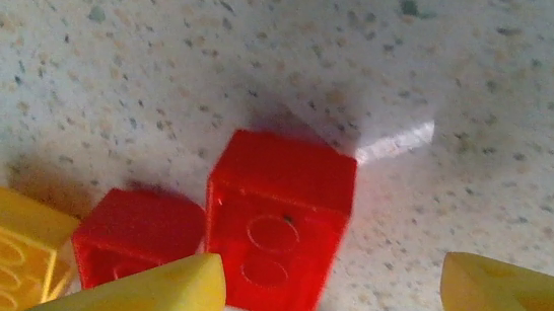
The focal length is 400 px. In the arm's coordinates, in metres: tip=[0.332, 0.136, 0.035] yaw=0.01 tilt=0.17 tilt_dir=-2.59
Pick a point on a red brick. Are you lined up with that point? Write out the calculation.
Red brick: at (279, 238)
Spot straight below the gripper: (333, 267)
Gap right in the image ≈ -0.013 m
Gap up in the image ≈ 0.008 m
Image right, in the arm's axes = (cos(yaw), sin(yaw)) = (cos(0.01), sin(0.01)) = (1.000, 0.010)
Image up, in the arm's axes = (-sin(yaw), cos(yaw)) = (-0.010, 1.000)
Move = gap right · image right + gap up · image up = -0.013 · (1.000, 0.010) + 0.008 · (-0.010, 1.000) = (-0.013, 0.008) m
Goal = tip + move = (0.332, 0.136) + (-0.013, 0.008) = (0.319, 0.144) m
Length of the move = √((-0.013)² + 0.008²) = 0.015 m
Lined up (within 0.02 m)? 0.015 < 0.02, so yes
